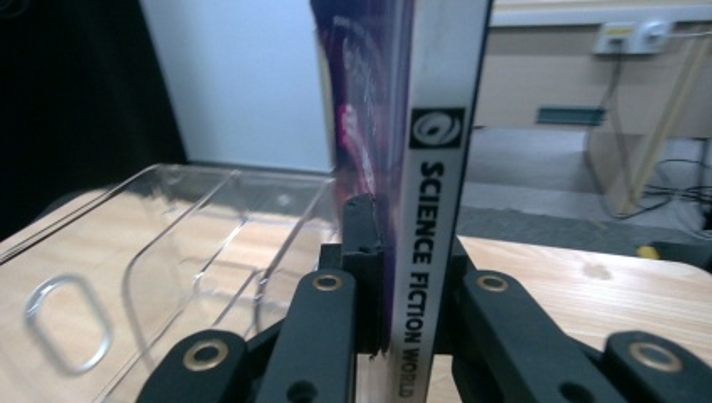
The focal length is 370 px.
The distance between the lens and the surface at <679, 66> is 1.09 m.
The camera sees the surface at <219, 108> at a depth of 1.61 m.
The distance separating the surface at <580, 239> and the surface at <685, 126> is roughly 0.49 m.
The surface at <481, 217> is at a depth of 1.43 m.
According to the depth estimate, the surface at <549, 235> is 1.31 m from the camera.
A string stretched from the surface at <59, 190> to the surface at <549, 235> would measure 1.85 m.
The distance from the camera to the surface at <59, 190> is 1.40 m.
